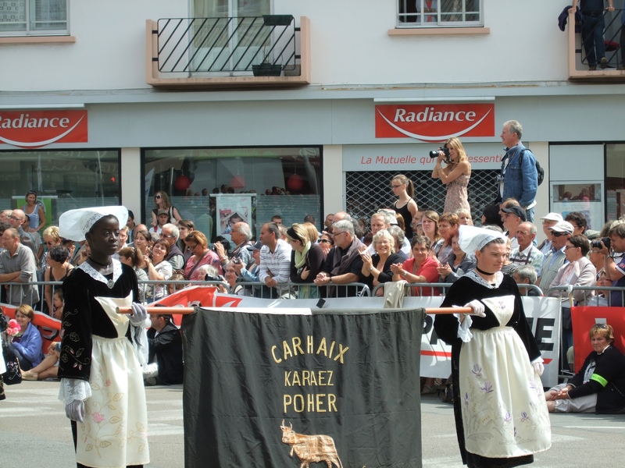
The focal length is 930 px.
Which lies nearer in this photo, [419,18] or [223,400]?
[223,400]

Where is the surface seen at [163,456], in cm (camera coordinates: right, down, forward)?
(-120, 180, 751)

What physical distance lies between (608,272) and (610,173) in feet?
28.6

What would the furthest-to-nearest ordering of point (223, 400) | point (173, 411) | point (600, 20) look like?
point (600, 20) → point (173, 411) → point (223, 400)

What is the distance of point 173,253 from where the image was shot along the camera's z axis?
13.1 meters

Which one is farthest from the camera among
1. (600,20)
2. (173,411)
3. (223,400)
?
(600,20)

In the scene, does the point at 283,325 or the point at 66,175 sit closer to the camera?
the point at 283,325

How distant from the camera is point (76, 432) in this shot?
574cm

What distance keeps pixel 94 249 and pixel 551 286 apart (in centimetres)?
574

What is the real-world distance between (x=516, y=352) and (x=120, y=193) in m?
13.9

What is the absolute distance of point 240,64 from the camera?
18516mm

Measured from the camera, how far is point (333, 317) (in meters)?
5.74

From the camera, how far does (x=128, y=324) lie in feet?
18.9

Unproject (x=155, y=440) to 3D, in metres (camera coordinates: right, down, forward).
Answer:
(-1.37, 1.80, 8.12)

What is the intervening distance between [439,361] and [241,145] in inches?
367

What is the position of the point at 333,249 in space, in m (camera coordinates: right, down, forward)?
(0.25, 0.19, 11.23)

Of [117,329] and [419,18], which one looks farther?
[419,18]

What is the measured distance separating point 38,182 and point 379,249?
1059 centimetres

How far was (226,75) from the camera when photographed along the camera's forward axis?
18.5m

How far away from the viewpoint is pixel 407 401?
5855 mm

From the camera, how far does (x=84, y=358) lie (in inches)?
217

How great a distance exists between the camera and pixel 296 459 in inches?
215

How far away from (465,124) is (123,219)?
12.8 m
